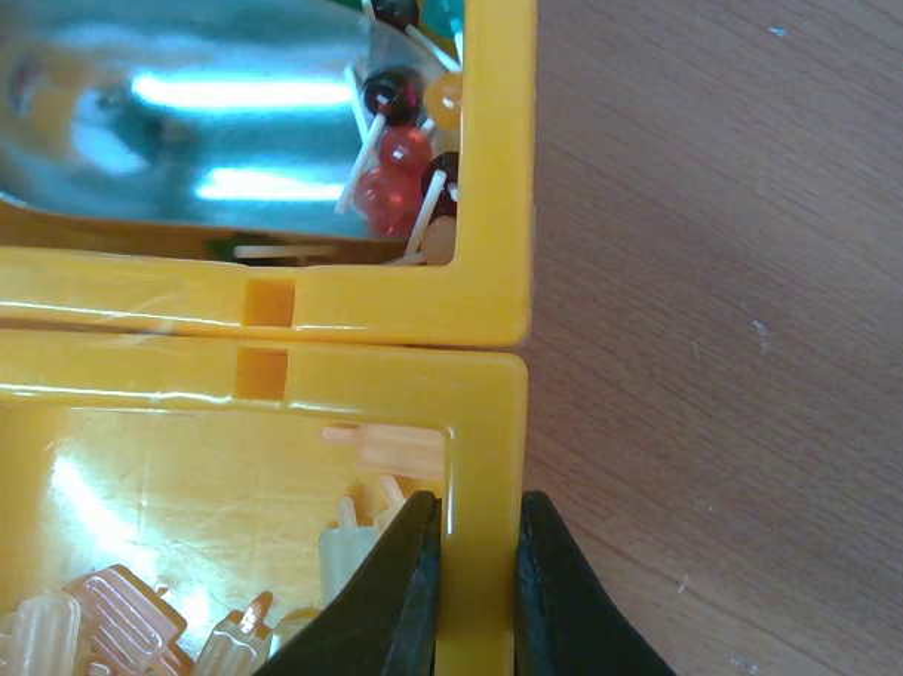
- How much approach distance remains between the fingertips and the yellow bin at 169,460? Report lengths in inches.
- 1.8 inches.
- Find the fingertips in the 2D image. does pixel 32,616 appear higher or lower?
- Lower.
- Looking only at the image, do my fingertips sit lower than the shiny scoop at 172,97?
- Yes.
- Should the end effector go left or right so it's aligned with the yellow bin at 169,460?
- Left.
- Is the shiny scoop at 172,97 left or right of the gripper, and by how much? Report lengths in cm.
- 7.2 centimetres to the left.
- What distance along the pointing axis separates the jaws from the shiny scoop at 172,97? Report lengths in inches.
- 2.7 inches.
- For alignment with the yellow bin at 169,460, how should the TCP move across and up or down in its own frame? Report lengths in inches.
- 3.2 inches to the left, 1.0 inches down.
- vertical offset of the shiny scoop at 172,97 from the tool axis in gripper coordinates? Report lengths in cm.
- 6.0 centimetres up.
